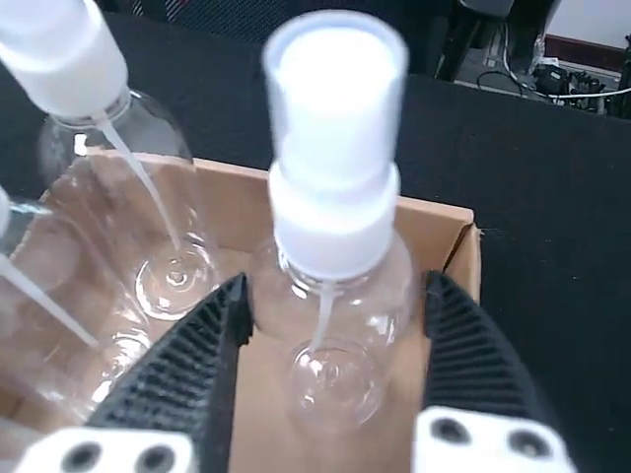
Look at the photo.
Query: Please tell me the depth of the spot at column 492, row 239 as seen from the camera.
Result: ~0.213 meters
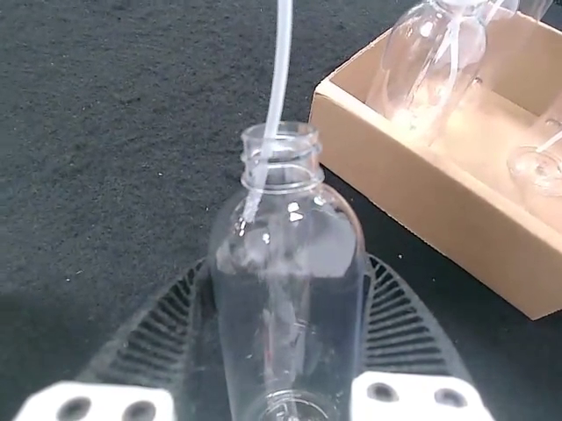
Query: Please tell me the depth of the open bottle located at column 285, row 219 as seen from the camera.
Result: ~0.118 meters
